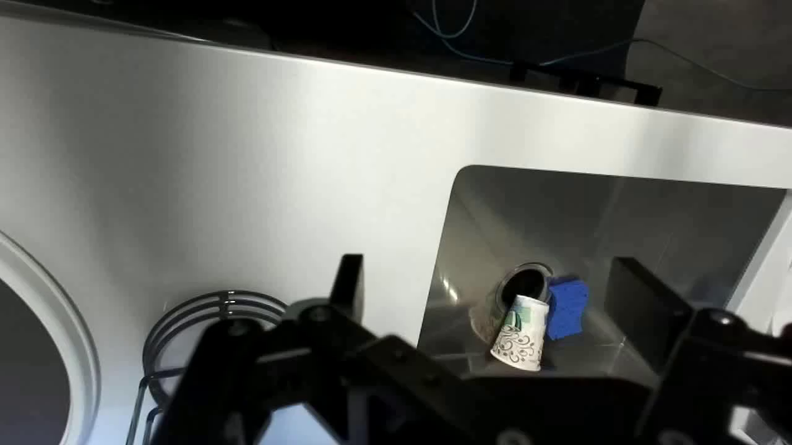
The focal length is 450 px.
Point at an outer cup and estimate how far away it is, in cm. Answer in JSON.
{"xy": [515, 350], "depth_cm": 82.9}
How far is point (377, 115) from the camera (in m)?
0.42
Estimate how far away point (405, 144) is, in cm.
44.1
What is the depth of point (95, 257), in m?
0.40
